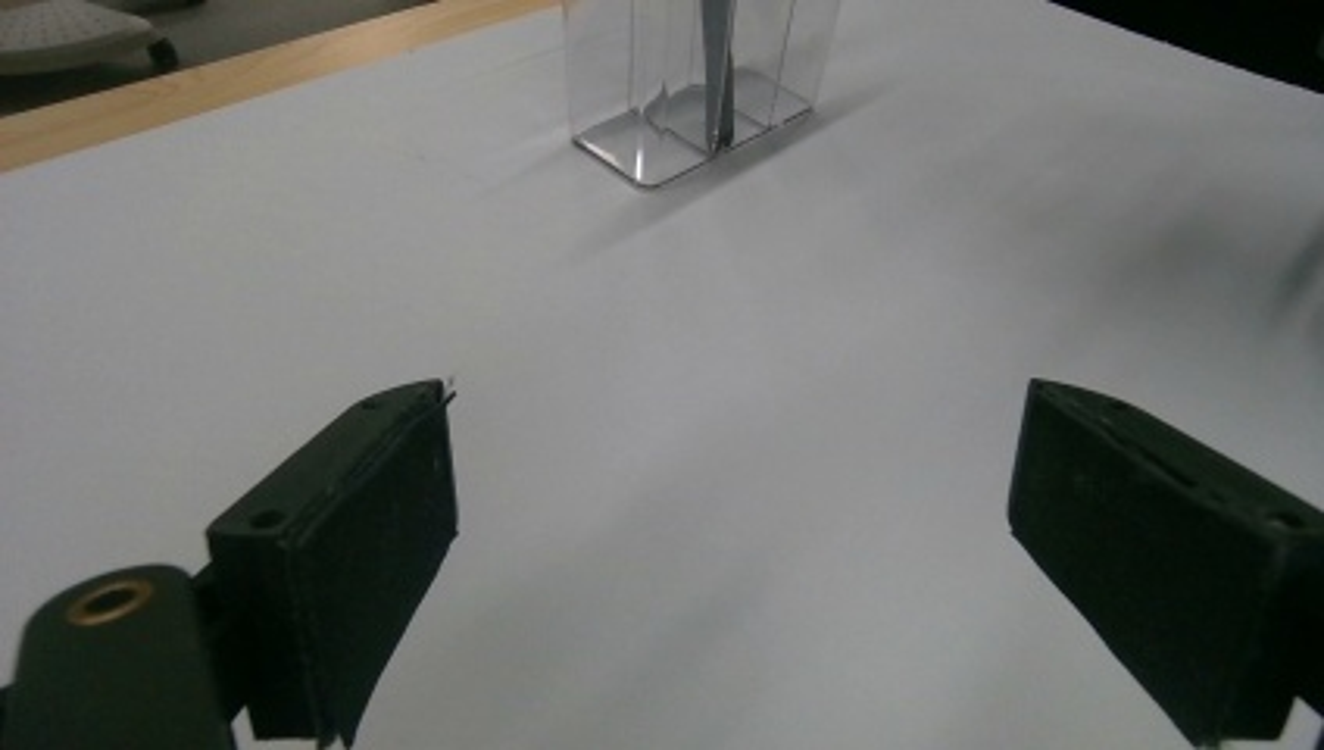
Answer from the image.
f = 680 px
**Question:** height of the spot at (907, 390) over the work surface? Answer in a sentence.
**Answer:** The spot at (907, 390) is 0.0cm above the work surface.

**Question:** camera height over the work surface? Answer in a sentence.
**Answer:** The lens's height over the work surface is 18.0cm.

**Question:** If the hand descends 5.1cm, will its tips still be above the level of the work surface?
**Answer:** Yep.

